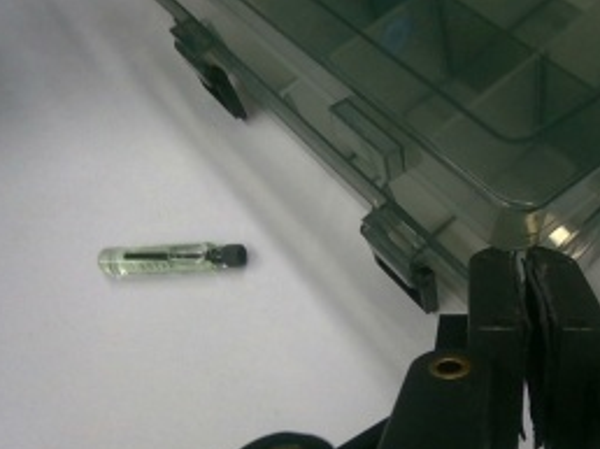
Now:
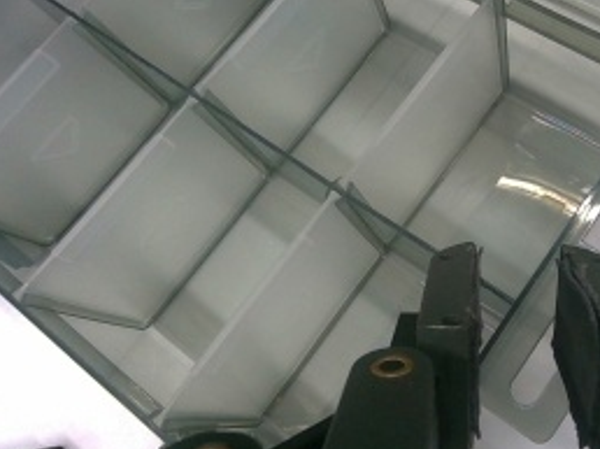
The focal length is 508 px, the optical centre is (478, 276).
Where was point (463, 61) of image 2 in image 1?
out of view
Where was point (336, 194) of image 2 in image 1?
[533, 57]
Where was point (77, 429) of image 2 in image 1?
[258, 239]
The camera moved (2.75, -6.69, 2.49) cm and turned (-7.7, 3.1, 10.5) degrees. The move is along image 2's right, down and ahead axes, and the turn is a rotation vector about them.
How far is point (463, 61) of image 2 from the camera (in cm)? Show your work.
Match in image 1: out of view, so can't triangulate
Estimated depth ≈ 12.8 cm
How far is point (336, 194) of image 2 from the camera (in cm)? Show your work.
Match in image 1: (533, 57)
Lens distortion: small
Without the rotation = (533, 57) rotated by (7.7, -3.1, -10.5) degrees = (458, -33)
Disparity in y = -33 − 194 = -227 px
Pixels from centre = -33 − 276 = -309 px
Depth = (focal length × move down − pixels from centre × move ahead) ÷ disparity = (508 × (-6.69) − (-309) × 2.49) ÷ (-227) = (-3398.52 − (-769.41)) ÷ (-227) = -2629.11 ÷ (-227) = 11.6 cm
